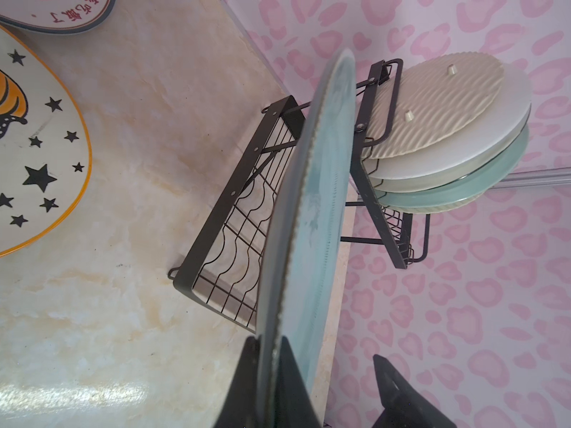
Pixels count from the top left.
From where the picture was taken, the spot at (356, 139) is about 30 centimeters away.
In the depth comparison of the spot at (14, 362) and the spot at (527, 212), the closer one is the spot at (14, 362).
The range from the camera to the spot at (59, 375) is 24 centimeters.
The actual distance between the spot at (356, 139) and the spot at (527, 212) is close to 69 centimeters.
